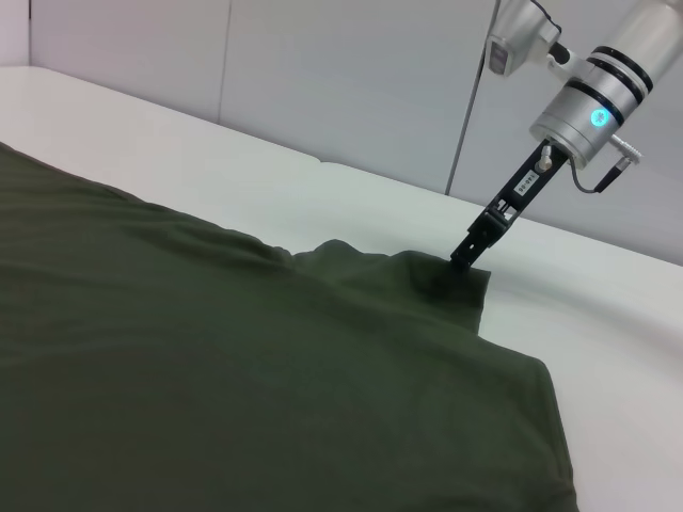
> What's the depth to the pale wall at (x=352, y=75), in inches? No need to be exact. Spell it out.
thirty-four inches
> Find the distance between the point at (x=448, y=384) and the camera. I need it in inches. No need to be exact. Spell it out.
seventeen inches
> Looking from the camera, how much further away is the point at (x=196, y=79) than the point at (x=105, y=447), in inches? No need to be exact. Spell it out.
twenty-four inches
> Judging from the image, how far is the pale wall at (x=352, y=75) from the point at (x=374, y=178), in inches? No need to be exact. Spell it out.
five inches
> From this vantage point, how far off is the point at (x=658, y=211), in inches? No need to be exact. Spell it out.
thirty inches
